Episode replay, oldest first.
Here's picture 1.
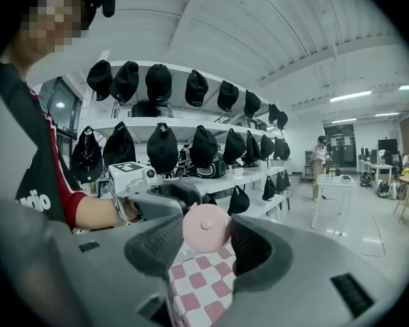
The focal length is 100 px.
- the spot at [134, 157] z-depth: 42 cm
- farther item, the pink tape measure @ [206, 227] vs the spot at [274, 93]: The spot at [274, 93]
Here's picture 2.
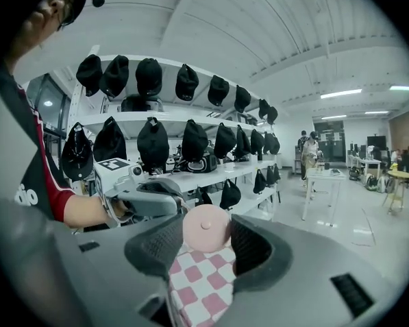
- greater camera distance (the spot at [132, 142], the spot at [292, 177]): The spot at [292, 177]
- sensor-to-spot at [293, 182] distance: 276 cm
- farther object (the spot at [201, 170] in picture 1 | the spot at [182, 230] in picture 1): The spot at [201, 170] in picture 1
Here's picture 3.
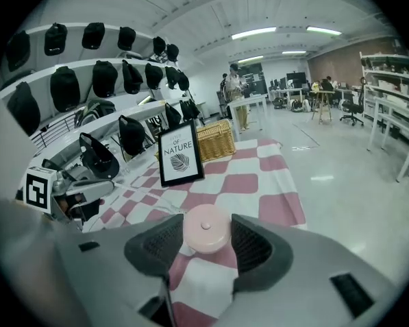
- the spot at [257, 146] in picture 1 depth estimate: 77 cm
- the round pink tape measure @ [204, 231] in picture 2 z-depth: 10 cm
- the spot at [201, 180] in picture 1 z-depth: 84 cm
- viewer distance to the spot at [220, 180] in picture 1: 79 cm
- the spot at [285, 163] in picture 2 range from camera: 375 cm
